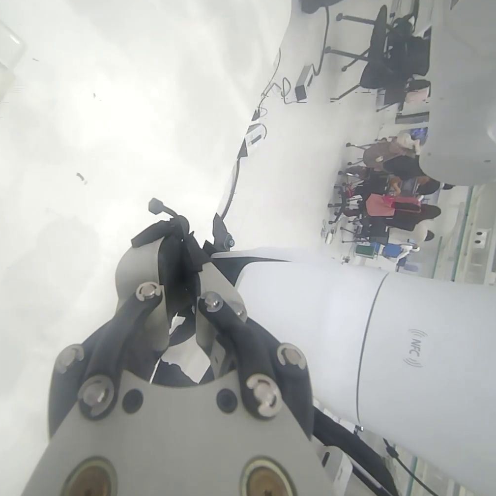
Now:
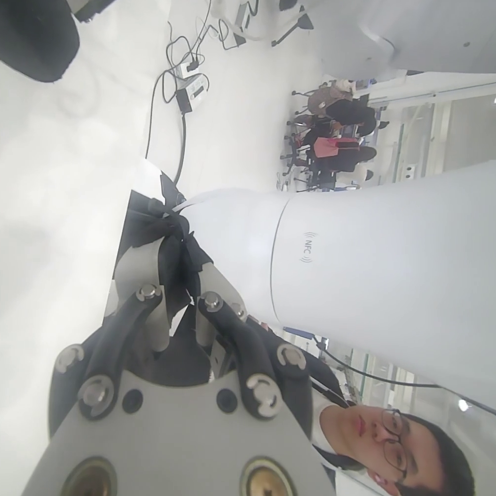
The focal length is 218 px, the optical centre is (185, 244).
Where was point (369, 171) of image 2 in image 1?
[430, 232]
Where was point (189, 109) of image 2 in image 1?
[245, 154]
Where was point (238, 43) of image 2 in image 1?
[298, 99]
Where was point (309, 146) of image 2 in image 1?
[361, 198]
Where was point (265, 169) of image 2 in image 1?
[310, 216]
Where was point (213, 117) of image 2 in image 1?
[265, 162]
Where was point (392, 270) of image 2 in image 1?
out of view
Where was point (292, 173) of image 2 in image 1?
[339, 222]
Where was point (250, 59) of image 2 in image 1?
[309, 112]
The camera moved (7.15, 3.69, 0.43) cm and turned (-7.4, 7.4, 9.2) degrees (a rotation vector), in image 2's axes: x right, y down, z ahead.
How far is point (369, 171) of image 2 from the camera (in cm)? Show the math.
Match in image 1: (430, 232)
Lens distortion: small
Without the rotation = (430, 232) rotated by (7.4, -7.4, -9.2) degrees = (373, 173)
Parallax in x = 373 - 369 = 4 px, too small to triangulate
Depth ~ 395.2 cm
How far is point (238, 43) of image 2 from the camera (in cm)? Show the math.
Match in image 1: (298, 99)
Lens distortion: small
Without the rotation = (298, 99) rotated by (7.4, -7.4, -9.2) degrees = (247, 48)
Parallax in x = 247 - 238 = 9 px, too small to triangulate
Depth ~ 186.2 cm
